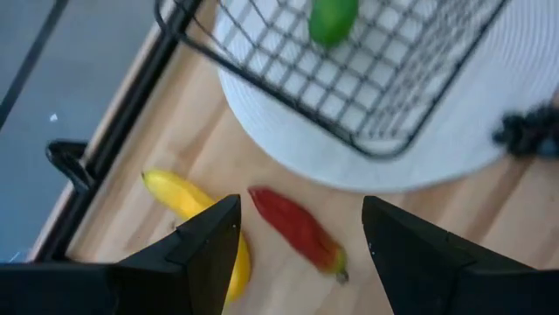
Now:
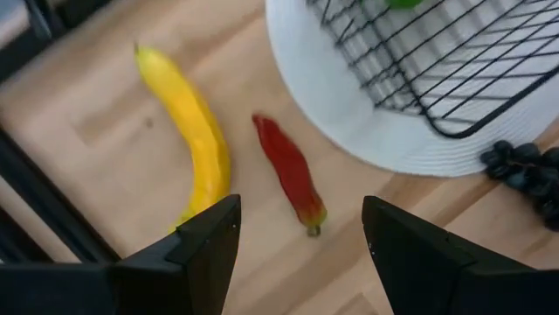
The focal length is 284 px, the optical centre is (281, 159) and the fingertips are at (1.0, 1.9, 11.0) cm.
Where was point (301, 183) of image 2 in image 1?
[306, 237]
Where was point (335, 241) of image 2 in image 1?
[370, 283]
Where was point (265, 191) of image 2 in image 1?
[281, 260]
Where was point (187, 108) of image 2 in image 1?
[189, 208]
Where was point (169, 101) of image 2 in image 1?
[175, 207]
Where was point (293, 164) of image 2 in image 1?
[294, 222]
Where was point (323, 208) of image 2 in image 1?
[340, 252]
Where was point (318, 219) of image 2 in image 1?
[338, 264]
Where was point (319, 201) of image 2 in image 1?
[333, 246]
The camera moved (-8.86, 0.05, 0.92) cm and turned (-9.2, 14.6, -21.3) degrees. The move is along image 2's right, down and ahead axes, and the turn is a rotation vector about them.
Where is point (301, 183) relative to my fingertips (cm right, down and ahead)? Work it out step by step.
In image 1: (306, 237)
Lens distortion: small
With the camera's turn undone = (306, 237) rotated by (9.2, -14.6, 21.3) degrees = (213, 182)
Parallax in x = 213 - 301 = -88 px
Pixels from centre = 213 - 281 = -68 px
Depth = (focal length * move right - pixels from centre * move ahead) / parallax = (284 * (-8.86) - (-68) * 0.92) / (-88) = (-2516.24 - (-62.56)) / (-88) = -2453.68 / (-88) = 27.9 cm
Right of the camera = (x - centre x) * depth / focal length = (301 - 281) * 27.9 / 284 = 2.0 cm
Down from the camera = (y - centre y) * depth / focal length = (183 - 159) * 27.9 / 284 = 2.4 cm
Offset = (right, down, depth) - fingertips = (2.0, 2.4, 27.9) - (1.0, 1.9, 11.0) = (1.0, 0.5, 16.9) cm
If I closed now, would that point be between the fingertips? no
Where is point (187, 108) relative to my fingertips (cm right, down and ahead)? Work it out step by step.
In image 1: (189, 208)
Lens distortion: small
With the camera's turn undone = (189, 208) rotated by (9.2, -14.6, 21.3) degrees = (97, 110)
Parallax in x = 97 - 187 = -90 px
Pixels from centre = 97 - 281 = -184 px
Depth = (focal length * move right - pixels from centre * move ahead) / parallax = (284 * (-8.86) - (-184) * 0.92) / (-90) = (-2516.24 - (-169.28)) / (-90) = -2346.96 / (-90) = 26.1 cm
Right of the camera = (x - centre x) * depth / focal length = (187 - 281) * 26.1 / 284 = -8.6 cm
Down from the camera = (y - centre y) * depth / focal length = (108 - 159) * 26.1 / 284 = -4.7 cm
Offset = (right, down, depth) - fingertips = (-8.6, -4.7, 26.1) - (1.0, 1.9, 11.0) = (-9.6, -6.6, 15.1) cm
If I closed now, would that point be between the fingertips? no
